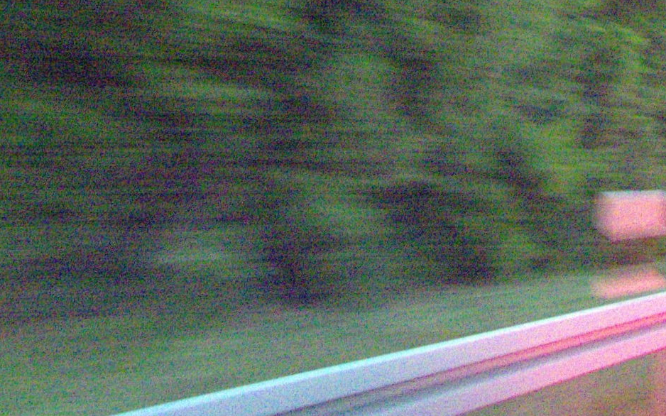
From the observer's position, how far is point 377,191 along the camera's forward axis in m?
9.33

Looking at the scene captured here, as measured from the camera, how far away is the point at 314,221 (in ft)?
24.9

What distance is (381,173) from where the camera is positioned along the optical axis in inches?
333

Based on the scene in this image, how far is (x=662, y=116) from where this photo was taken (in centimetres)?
1447

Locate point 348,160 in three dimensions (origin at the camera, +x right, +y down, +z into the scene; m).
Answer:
(0.20, -0.54, 8.48)

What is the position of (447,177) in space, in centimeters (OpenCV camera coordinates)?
(158, -40, 954)

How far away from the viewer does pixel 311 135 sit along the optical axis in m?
8.19

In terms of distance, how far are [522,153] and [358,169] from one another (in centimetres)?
333

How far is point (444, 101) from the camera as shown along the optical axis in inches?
372

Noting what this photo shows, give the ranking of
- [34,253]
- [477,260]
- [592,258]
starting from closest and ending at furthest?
[34,253], [477,260], [592,258]

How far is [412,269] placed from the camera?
9383mm

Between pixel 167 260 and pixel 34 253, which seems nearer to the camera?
pixel 167 260

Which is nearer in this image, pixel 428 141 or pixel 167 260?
pixel 167 260

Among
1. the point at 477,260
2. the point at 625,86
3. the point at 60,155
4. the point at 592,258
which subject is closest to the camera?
the point at 60,155

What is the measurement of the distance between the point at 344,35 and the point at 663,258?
8.48 m

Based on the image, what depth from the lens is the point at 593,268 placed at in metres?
11.8

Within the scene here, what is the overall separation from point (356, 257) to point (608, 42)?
25.8ft

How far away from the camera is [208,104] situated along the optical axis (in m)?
7.17

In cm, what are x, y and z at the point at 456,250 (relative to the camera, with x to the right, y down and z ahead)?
(176, 57, 985)

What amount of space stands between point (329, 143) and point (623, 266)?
6551mm

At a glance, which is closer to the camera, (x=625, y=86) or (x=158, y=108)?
(x=158, y=108)

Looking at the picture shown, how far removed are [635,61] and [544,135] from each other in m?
4.17

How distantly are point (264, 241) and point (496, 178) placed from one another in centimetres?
438
